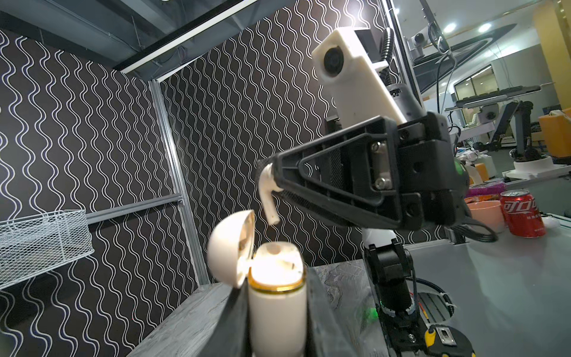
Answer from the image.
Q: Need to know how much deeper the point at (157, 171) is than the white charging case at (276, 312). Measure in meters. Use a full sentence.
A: Along the viewing axis, the point at (157, 171) lies beyond the white charging case at (276, 312) by 0.832 meters.
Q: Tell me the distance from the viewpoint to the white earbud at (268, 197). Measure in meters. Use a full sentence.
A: The depth of the white earbud at (268, 197) is 0.112 meters.
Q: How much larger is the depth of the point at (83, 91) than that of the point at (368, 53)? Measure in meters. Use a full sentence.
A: In this image, the point at (83, 91) is behind the point at (368, 53) by roughly 0.549 meters.
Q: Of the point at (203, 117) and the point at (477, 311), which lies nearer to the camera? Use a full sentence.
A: In the depth comparison of the point at (203, 117) and the point at (477, 311), the closer one is the point at (477, 311).
